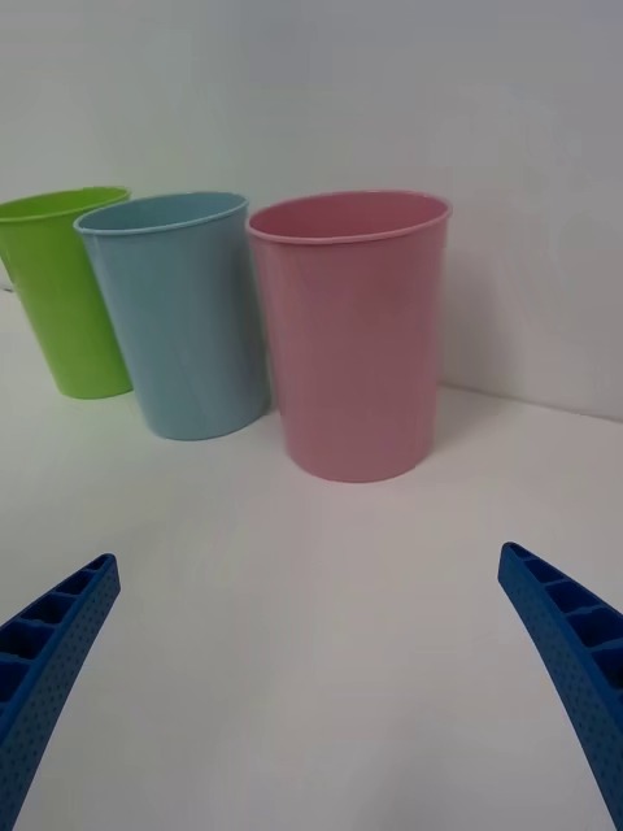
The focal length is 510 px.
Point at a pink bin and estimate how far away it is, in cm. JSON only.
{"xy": [351, 309], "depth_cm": 36.7}
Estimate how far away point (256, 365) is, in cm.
53.5
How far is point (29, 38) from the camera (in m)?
0.641
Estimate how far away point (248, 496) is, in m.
0.458
